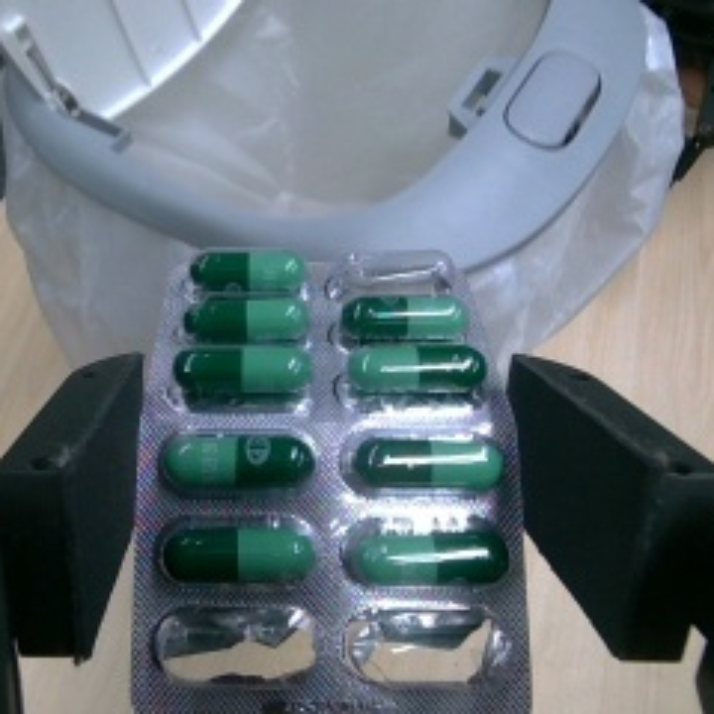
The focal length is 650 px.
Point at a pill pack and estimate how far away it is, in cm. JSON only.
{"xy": [328, 477], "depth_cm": 8.2}
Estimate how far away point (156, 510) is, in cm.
8.1
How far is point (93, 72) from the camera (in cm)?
23.0
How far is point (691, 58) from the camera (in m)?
0.397
